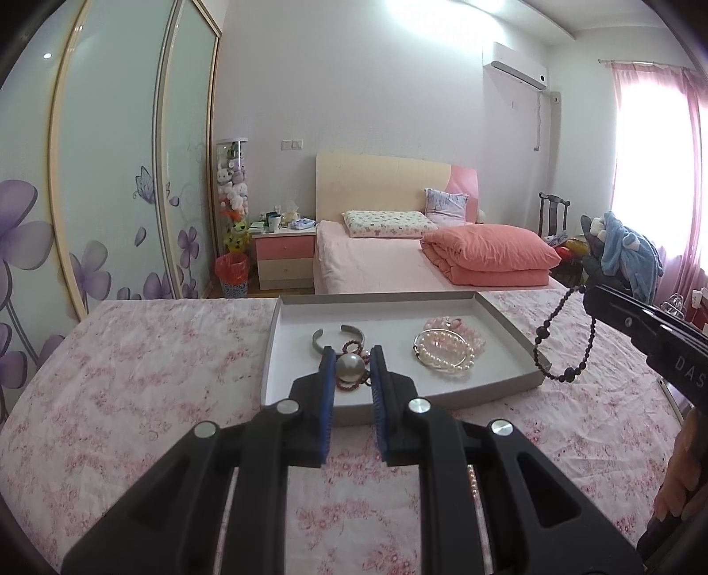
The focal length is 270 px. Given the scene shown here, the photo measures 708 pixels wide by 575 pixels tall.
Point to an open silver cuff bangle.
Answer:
(337,339)

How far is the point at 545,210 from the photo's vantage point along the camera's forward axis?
2148mm

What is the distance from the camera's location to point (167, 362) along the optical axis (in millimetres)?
281

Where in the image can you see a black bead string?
[564,341]

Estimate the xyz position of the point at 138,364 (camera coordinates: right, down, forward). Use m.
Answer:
(-0.285, 0.100, 0.267)

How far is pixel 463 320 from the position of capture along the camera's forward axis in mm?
407

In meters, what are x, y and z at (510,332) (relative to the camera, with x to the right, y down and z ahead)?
(0.227, 0.063, 0.343)

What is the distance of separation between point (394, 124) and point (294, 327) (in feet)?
7.260

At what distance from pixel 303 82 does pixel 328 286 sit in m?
1.741

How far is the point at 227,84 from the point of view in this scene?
5.177 feet

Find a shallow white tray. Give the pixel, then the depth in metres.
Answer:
[509, 327], 0.345 metres

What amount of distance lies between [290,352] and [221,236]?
1.950 meters

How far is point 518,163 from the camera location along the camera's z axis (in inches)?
90.40

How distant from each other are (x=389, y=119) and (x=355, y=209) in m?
0.858

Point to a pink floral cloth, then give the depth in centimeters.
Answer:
(155, 354), 29.0 centimeters

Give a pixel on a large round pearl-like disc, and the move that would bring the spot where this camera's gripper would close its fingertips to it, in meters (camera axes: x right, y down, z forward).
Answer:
(351,366), offset (-0.001, 0.000, -0.011)

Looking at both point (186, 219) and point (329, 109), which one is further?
point (329, 109)

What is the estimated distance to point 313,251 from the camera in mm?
1989

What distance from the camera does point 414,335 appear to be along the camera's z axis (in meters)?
0.369

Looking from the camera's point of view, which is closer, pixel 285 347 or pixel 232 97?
pixel 285 347

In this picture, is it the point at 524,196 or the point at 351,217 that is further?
the point at 524,196

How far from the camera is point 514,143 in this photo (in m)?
2.189
